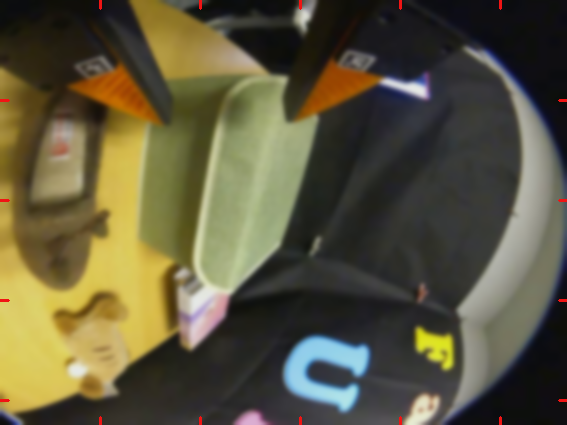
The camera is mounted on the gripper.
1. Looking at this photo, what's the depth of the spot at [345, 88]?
Around 10.0 centimetres
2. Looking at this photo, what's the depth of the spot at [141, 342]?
Around 40.3 centimetres
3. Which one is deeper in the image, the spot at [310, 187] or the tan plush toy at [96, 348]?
The spot at [310, 187]
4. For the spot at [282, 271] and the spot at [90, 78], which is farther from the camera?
The spot at [282, 271]
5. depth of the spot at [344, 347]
Around 69.1 centimetres
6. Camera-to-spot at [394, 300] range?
Around 103.0 centimetres
